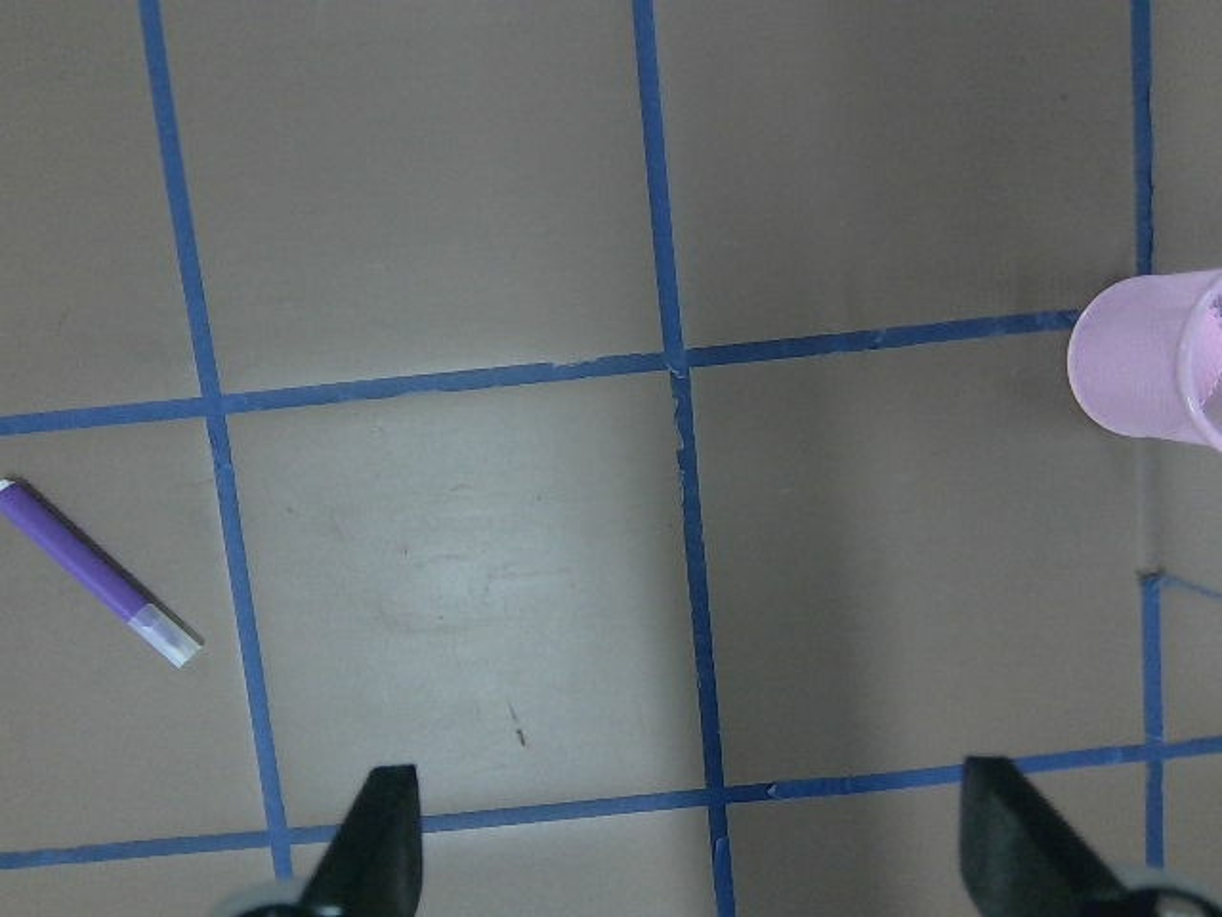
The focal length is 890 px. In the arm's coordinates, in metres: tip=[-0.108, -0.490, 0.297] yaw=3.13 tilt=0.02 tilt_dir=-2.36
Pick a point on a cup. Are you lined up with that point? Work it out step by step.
Cup: pixel (1150, 356)
Going straight down, the gripper lands at: (636, 513)
Offset right in the image: about 0.221 m
Offset up in the image: about 0.077 m
Image right, in the arm's axes = (cos(yaw), sin(yaw)) = (cos(3.13), sin(3.13)) = (-1.000, 0.012)
Image up, in the arm's axes = (-sin(yaw), cos(yaw)) = (-0.012, -1.000)
Move = offset right * image right + offset up * image up = 0.221 * (-1.000, 0.012) + 0.077 * (-0.012, -1.000) = (-0.222, -0.074) m
Target = tip + move = (-0.108, -0.490) + (-0.222, -0.074) = (-0.330, -0.564) m
Length of the move = sqrt((-0.222)^2 + (-0.074)^2) = 0.234 m
Lined up (within 0.02 m)? 0.234 >= 0.02, so no
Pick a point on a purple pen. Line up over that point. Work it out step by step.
Purple pen: pixel (98, 572)
Going straight down, the gripper lands at: (636, 513)
Offset right in the image: about -0.281 m
Offset up in the image: about -0.023 m
Image right, in the arm's axes = (cos(yaw), sin(yaw)) = (cos(3.13), sin(3.13)) = (-1.000, 0.012)
Image up, in the arm's axes = (-sin(yaw), cos(yaw)) = (-0.012, -1.000)
Move = offset right * image right + offset up * image up = -0.281 * (-1.000, 0.012) + (-0.023) * (-0.012, -1.000) = (0.281, 0.020) m
Target = tip + move = (-0.108, -0.490) + (0.281, 0.020) = (0.173, -0.470) m
Length of the move = sqrt(0.281^2 + 0.020^2) = 0.282 m
Lined up before the move (within 0.02 m)? 0.282 >= 0.02, so no
